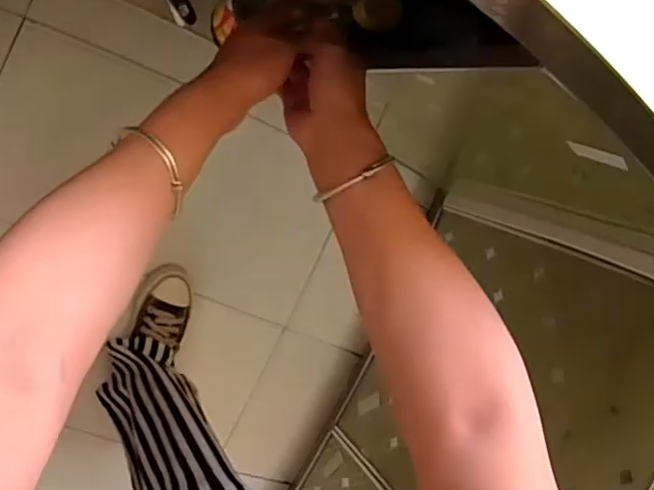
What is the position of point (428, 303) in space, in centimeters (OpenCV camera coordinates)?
(5.9, 3.3, 35.2)

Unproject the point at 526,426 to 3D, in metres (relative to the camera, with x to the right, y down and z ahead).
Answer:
(0.112, 0.094, 0.312)

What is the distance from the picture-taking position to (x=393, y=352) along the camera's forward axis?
36.2 cm

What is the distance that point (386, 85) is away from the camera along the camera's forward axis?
1.015 m

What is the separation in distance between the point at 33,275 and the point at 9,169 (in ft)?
2.197

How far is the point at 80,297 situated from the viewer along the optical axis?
0.878 ft

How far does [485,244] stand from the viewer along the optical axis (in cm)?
90.8

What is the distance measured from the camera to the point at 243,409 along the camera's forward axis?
103.6 cm

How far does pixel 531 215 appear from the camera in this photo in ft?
2.846

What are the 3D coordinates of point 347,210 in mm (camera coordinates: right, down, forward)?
(14, -23, 407)

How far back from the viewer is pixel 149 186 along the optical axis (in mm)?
321

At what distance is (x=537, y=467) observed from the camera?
293mm

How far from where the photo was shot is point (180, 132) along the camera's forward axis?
348mm
